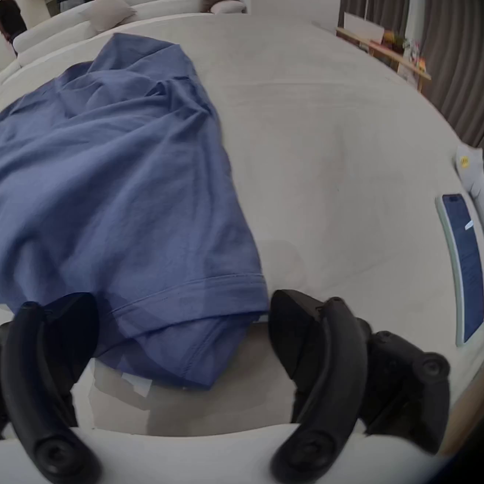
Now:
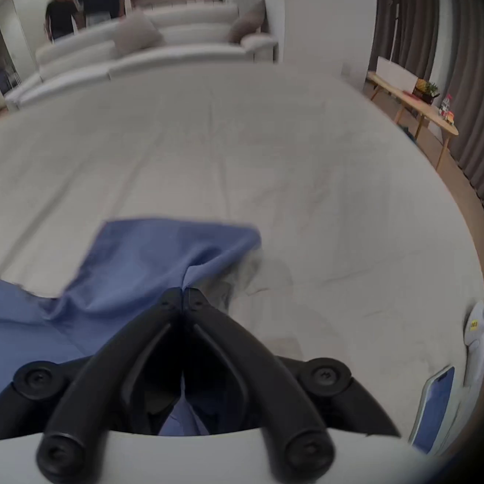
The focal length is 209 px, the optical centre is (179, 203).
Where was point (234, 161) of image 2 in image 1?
[184, 44]
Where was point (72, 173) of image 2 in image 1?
[52, 79]
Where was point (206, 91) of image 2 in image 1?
[169, 26]
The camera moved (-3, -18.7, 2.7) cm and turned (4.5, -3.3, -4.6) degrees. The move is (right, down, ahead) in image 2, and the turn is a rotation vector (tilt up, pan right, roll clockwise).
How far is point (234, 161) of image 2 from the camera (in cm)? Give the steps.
In image 1: (184, 44)
Lens distortion: too large to triangulate
Estimated depth ≈ 28.3 cm
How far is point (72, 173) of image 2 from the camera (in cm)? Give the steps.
In image 1: (52, 79)
Lens distortion: too large to triangulate
Estimated depth ≈ 32.3 cm
